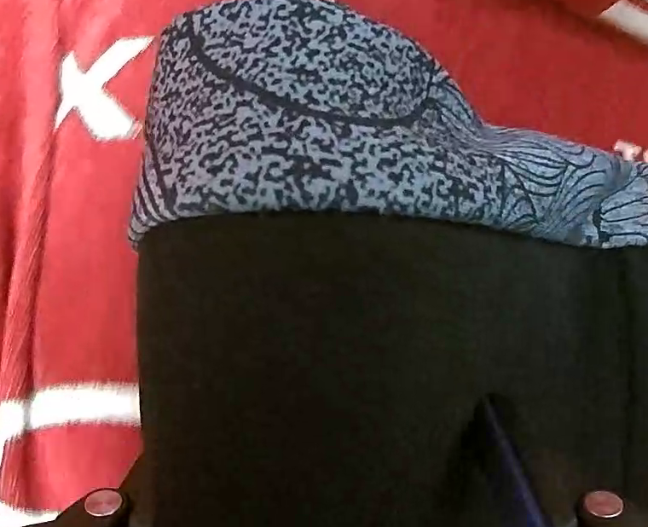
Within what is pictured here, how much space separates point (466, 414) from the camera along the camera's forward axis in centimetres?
10.7

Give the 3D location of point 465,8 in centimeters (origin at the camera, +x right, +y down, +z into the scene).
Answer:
(8.4, -15.4, 28.5)

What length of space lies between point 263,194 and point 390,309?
0.108 ft

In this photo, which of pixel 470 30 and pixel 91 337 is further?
pixel 470 30

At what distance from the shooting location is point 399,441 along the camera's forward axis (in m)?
0.100

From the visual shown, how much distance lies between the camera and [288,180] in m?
0.098

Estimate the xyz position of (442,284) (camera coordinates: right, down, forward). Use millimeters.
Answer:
(25, 4, 109)

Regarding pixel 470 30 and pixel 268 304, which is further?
pixel 470 30

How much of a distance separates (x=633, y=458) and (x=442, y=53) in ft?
0.746

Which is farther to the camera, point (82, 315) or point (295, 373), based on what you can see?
point (82, 315)

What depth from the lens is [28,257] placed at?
20.3 cm

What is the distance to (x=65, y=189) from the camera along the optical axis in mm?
214

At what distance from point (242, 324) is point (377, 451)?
0.117ft

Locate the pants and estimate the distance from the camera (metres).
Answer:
[376,382], 0.099 metres

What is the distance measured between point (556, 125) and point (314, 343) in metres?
0.264

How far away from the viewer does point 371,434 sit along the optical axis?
98 mm

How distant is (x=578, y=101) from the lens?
0.306 metres

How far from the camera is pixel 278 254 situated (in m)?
0.098
